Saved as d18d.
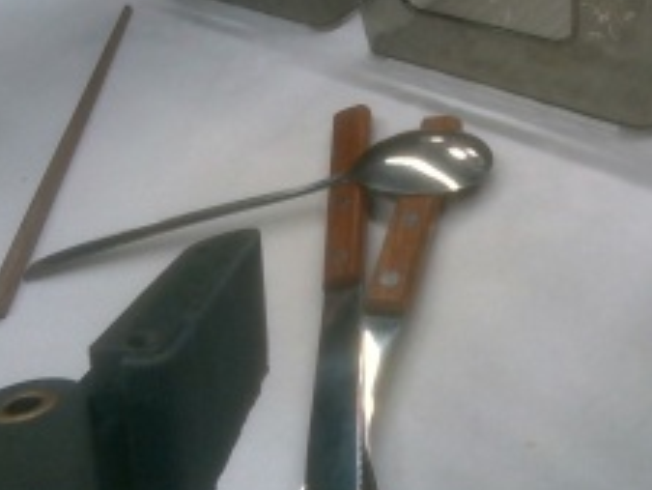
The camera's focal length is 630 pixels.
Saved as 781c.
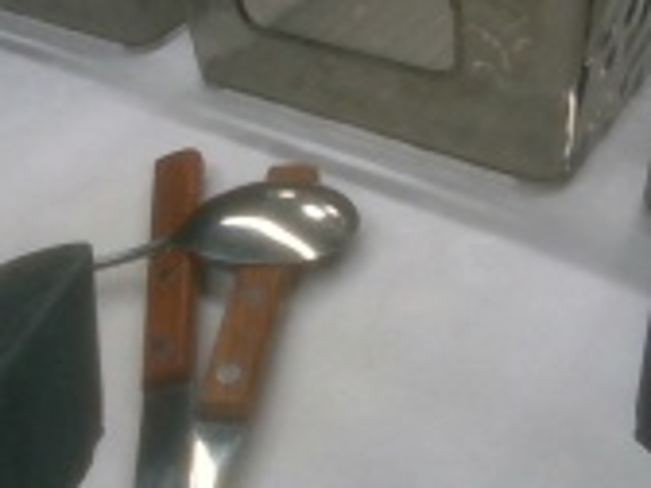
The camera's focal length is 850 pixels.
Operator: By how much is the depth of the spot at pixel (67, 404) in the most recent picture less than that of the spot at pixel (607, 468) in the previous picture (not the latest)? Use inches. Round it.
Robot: 3
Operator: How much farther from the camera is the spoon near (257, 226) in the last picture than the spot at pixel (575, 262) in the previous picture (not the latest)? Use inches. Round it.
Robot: 2
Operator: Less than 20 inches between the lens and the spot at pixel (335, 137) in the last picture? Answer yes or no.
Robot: yes
